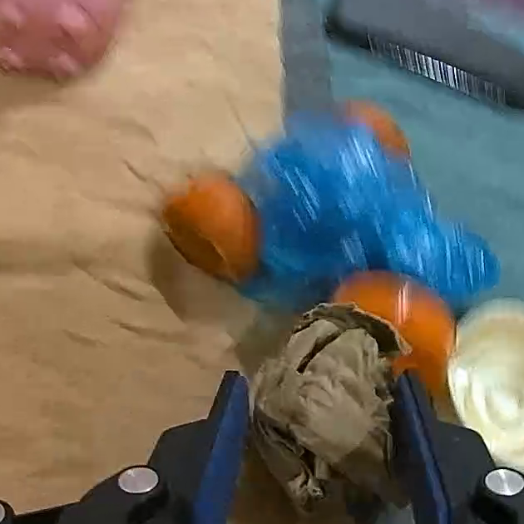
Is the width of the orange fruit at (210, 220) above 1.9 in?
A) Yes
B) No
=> B
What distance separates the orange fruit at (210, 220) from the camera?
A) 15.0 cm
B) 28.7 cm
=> A
